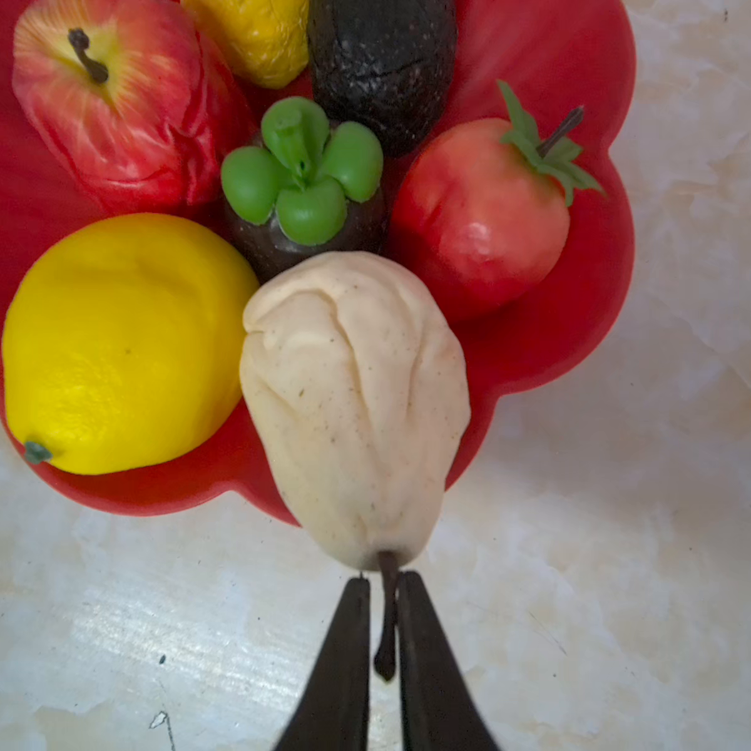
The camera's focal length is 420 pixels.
Input: If the image were flipped only top to bottom, which side of the lemon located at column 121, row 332 would the avocado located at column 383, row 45 be on, left or right?
Output: right
Input: After the wrist spins the camera half a turn around its viewing axis, where would the lemon be relative to the avocado: right or left?
Output: right
